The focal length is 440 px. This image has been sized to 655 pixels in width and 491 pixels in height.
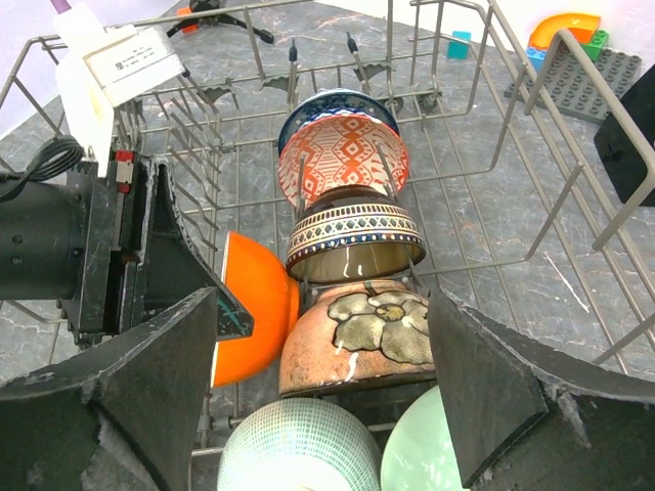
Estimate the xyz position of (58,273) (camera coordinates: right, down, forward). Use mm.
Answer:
(-122, 13, 200)

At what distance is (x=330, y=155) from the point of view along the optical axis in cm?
38.8

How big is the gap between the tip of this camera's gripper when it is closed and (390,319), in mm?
120

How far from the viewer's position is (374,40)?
649 millimetres

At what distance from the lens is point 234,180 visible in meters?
0.531

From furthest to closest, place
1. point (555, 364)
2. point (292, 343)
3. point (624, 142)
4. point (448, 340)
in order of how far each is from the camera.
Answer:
point (624, 142) → point (292, 343) → point (448, 340) → point (555, 364)

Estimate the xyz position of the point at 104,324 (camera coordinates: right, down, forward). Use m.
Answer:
(-0.105, 0.037, 0.207)

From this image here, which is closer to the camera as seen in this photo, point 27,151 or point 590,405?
point 590,405

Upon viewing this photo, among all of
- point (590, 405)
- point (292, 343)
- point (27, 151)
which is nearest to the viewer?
point (590, 405)

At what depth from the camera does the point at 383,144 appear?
0.391 m

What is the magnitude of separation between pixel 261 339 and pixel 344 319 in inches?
2.72

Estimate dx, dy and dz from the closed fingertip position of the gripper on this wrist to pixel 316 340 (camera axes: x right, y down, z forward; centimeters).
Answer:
(-0.4, 3.9, 11.5)

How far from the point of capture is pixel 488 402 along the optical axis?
0.093m

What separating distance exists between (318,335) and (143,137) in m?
0.448

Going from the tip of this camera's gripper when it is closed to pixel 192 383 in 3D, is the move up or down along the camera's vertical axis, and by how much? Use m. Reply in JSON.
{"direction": "down", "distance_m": 0.020}

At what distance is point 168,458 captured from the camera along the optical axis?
0.102m

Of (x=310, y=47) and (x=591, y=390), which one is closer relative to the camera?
(x=591, y=390)

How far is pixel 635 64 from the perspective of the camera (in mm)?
543

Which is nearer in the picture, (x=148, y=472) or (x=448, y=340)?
(x=148, y=472)

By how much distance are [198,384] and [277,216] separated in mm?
379

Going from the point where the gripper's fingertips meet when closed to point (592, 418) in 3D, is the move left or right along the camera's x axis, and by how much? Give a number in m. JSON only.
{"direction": "right", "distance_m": 0.036}

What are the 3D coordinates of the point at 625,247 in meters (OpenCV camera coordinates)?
(0.178, 0.001, 0.262)

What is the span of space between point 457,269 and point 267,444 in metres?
0.251

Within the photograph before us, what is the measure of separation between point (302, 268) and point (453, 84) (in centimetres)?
38.0

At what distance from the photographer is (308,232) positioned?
0.323 meters

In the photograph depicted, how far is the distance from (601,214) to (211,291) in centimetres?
44.6

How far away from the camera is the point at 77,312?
8.24 inches
